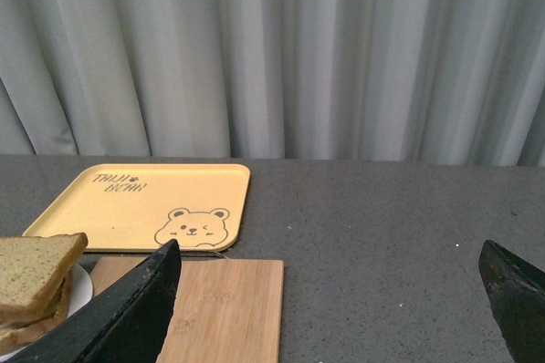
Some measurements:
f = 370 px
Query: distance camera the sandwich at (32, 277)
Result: 36 centimeters
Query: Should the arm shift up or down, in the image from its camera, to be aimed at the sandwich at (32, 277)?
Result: Down
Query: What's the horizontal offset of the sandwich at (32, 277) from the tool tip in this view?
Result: 27 centimeters to the left
